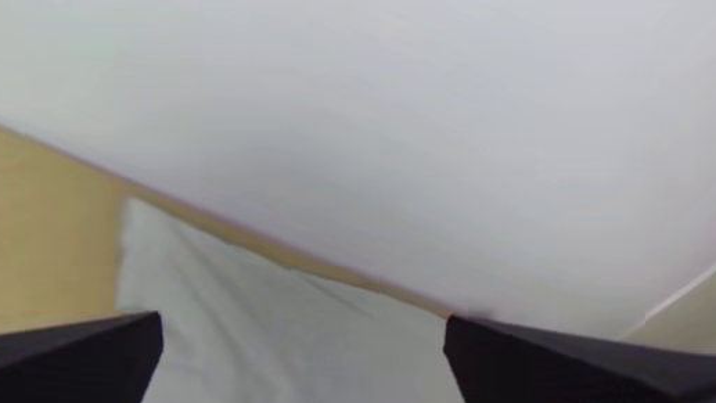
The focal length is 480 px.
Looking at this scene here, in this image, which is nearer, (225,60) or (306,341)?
(225,60)

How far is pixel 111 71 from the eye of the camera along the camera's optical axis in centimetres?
36.7

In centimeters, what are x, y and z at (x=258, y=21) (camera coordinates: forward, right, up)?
(36.5, -7.9, 14.7)

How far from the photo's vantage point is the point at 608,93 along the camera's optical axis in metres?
0.488

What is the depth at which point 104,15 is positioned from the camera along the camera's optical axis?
32.8 cm

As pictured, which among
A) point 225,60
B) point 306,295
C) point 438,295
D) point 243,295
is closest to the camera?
point 225,60

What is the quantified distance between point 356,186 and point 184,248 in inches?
7.72

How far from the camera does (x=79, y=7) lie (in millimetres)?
317

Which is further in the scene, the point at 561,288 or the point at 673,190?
the point at 561,288

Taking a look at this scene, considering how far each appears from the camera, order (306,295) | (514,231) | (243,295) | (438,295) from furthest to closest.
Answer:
(438,295) > (514,231) > (306,295) > (243,295)

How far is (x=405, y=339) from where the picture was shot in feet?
1.976

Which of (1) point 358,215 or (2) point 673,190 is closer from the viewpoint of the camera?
(1) point 358,215

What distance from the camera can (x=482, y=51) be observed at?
424mm

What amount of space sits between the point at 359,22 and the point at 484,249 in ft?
1.295

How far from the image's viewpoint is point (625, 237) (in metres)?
0.727

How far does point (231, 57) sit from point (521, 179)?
14.52 inches

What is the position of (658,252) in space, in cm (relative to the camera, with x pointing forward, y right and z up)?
(80.6, 59.6, -9.9)

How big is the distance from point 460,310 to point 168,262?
516 mm

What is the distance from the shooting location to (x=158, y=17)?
0.342 meters

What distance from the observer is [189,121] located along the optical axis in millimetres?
424

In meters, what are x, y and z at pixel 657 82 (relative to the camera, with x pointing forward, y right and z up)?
(0.485, 0.366, 0.142)

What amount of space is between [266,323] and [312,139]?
19.0 centimetres

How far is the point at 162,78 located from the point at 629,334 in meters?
1.248
